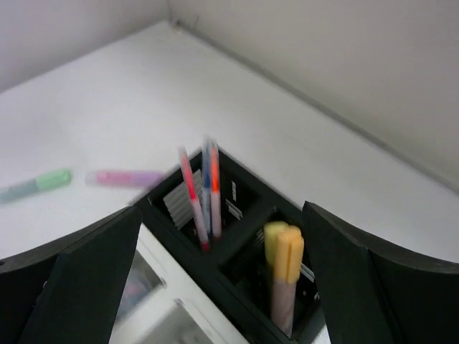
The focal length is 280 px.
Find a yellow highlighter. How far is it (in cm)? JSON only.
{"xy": [290, 243], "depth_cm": 22.4}
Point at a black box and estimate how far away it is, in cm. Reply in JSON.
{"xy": [230, 266], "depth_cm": 24.8}
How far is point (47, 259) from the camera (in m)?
0.078
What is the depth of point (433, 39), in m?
0.338
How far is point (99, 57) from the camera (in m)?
0.629
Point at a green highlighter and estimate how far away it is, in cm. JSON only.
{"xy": [54, 179], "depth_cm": 42.2}
